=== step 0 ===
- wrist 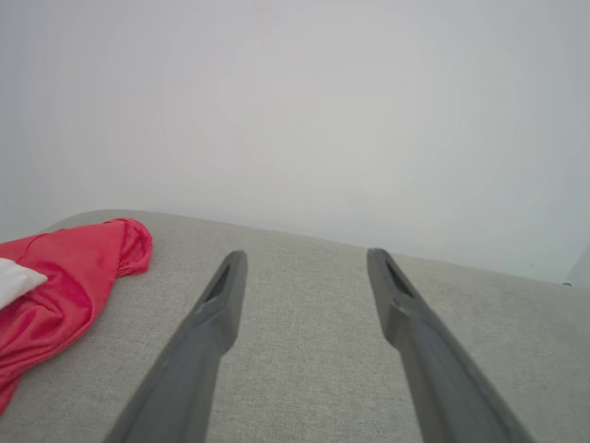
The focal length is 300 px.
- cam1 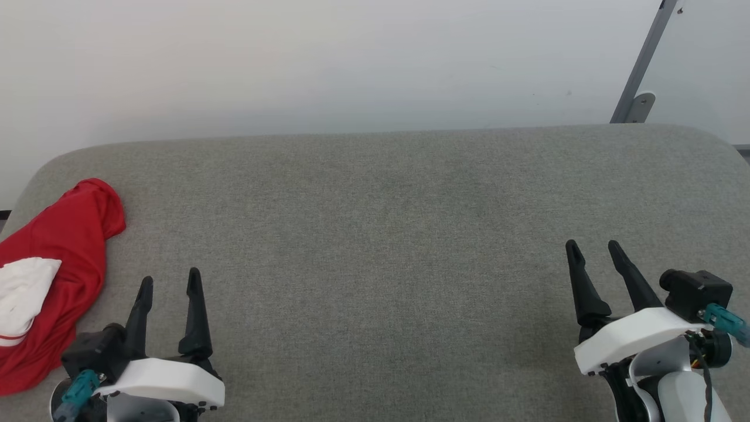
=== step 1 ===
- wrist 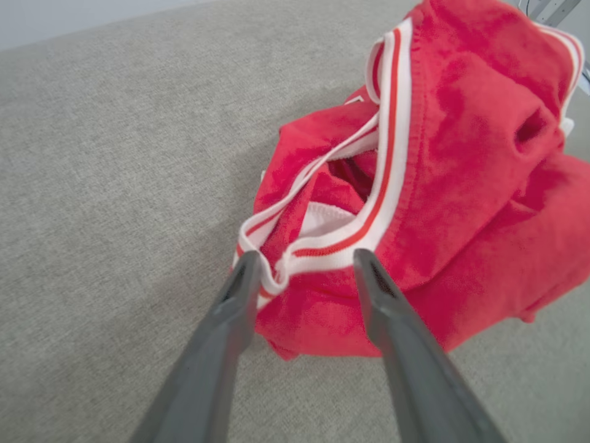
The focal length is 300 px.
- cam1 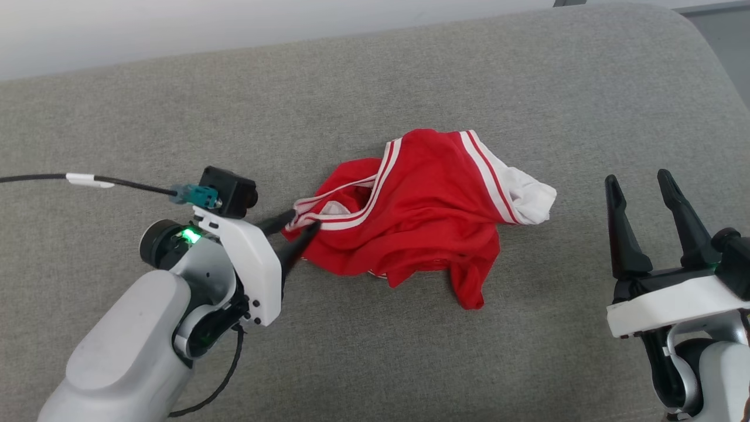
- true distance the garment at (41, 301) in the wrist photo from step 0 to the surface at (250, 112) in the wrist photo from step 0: 43 cm.
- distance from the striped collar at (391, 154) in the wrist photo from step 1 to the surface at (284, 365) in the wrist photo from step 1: 11 cm.
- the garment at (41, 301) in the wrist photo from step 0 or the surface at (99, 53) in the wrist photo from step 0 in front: The garment at (41, 301) in the wrist photo from step 0.
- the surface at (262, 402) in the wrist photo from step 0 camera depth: 23 cm.
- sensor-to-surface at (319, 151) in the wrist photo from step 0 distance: 59 cm.
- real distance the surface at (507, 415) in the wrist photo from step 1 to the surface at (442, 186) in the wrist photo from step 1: 15 cm.
